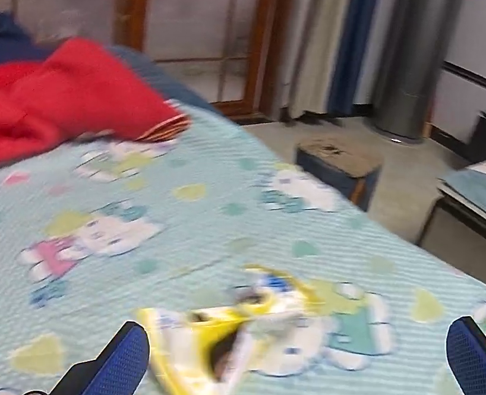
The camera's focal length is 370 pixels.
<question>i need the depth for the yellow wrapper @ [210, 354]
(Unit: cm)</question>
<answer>18.9</answer>
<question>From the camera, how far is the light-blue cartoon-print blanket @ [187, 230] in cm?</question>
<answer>31.1</answer>
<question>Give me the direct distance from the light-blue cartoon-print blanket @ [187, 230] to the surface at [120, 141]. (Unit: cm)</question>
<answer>18.9</answer>
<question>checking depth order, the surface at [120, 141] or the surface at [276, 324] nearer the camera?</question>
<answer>surface at [276, 324]</answer>
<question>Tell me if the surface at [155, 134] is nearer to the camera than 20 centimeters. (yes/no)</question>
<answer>no</answer>
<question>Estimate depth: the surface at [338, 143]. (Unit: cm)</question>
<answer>139.7</answer>
